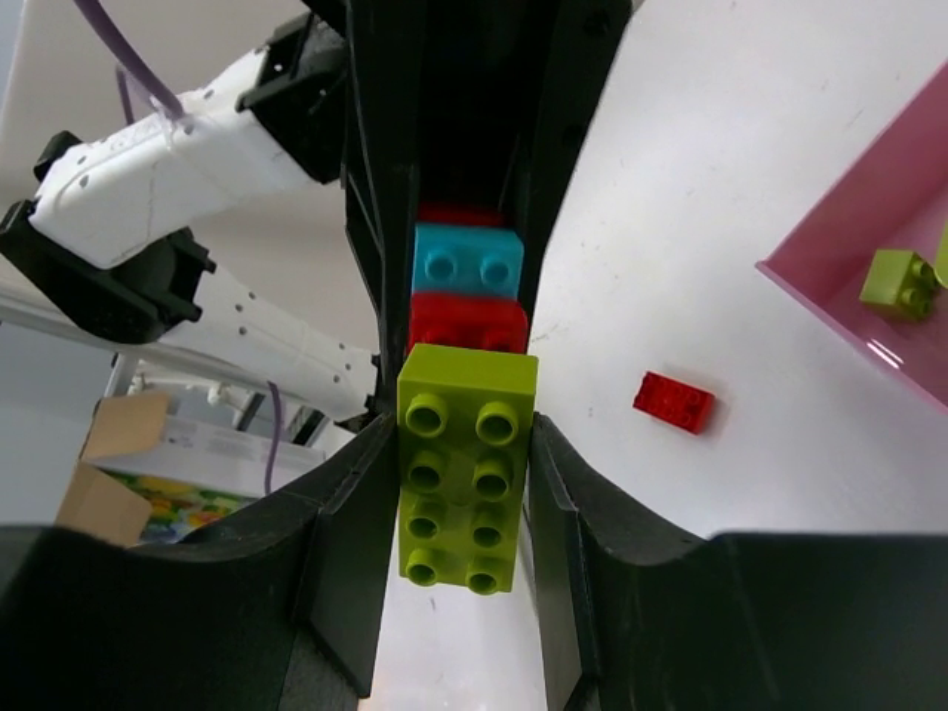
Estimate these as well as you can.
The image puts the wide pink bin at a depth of 32.4 cm.
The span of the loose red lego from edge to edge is 3.1 cm.
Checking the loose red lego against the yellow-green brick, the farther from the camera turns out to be the loose red lego.
